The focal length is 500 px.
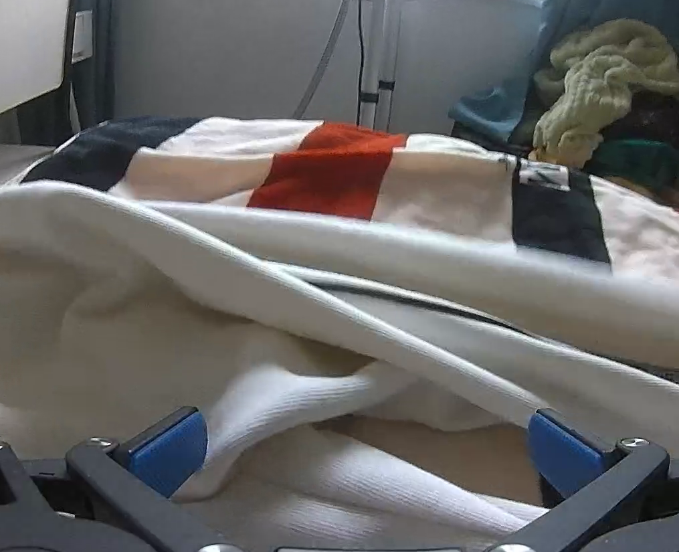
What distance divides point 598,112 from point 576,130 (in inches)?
2.88

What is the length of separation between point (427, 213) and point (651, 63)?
1.130 m

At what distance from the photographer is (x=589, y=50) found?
1.148 metres

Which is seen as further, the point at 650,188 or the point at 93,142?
the point at 650,188

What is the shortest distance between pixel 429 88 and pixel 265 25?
0.561 meters

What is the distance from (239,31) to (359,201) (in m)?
1.331

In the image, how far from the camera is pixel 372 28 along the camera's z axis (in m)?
1.355

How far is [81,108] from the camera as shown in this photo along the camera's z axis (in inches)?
57.97

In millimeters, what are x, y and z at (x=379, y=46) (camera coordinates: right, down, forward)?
(111, -683, 1377)

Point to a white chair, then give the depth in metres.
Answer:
[23, 35], 0.870 metres

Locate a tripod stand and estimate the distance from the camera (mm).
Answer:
[384, 15], 1336 mm

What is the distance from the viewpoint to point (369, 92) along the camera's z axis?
4.557 ft

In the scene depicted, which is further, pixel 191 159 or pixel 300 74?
pixel 300 74

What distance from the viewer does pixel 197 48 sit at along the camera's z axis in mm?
1498

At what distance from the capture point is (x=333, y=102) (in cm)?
149.4

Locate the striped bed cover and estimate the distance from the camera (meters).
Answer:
(331, 168), 0.418 meters

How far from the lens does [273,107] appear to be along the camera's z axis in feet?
5.067

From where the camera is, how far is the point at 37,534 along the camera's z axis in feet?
0.190

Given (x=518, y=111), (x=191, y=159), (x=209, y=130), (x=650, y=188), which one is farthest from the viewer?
(x=518, y=111)

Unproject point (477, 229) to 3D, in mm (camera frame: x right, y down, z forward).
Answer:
(115, -39, 409)
